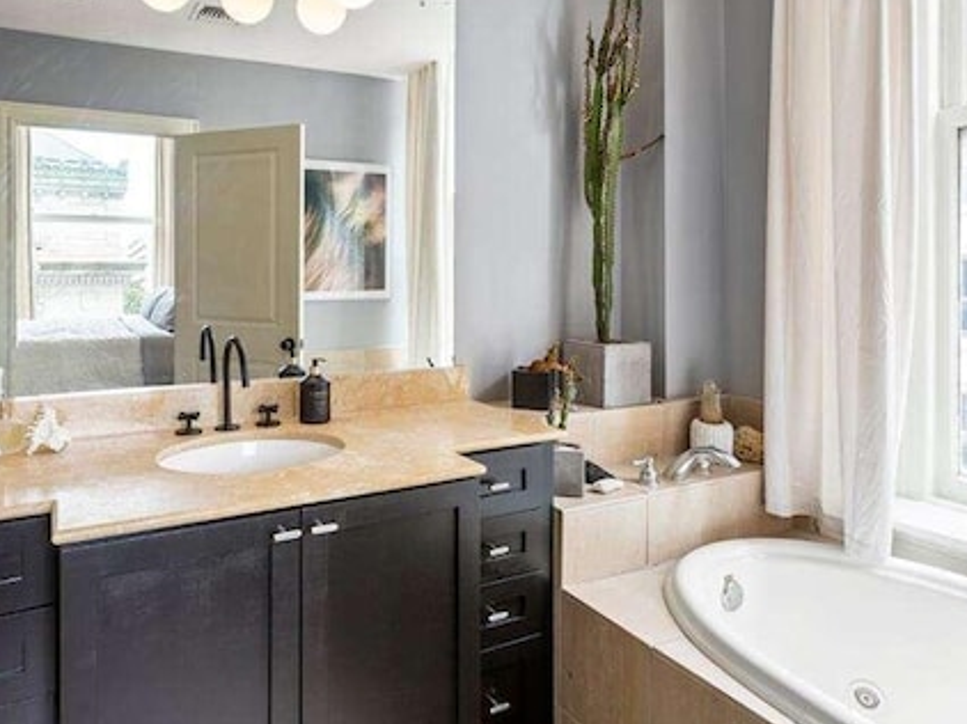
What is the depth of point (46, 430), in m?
1.674
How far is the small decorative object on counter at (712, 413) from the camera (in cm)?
238.6
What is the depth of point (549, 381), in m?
2.246
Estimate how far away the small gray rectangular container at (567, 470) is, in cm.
202.1
